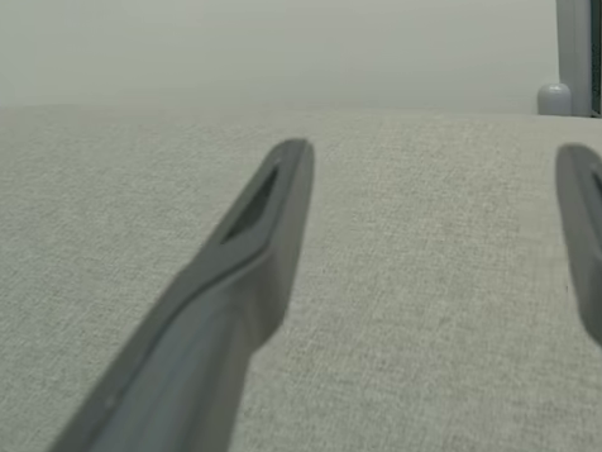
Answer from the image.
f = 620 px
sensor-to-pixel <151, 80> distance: 95.7 centimeters
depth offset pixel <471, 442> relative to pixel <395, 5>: -45.9 centimeters
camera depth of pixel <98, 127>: 54.0 centimeters
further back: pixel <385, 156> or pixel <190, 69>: pixel <190, 69>
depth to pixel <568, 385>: 22.1 centimeters
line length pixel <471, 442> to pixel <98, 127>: 41.9 centimeters
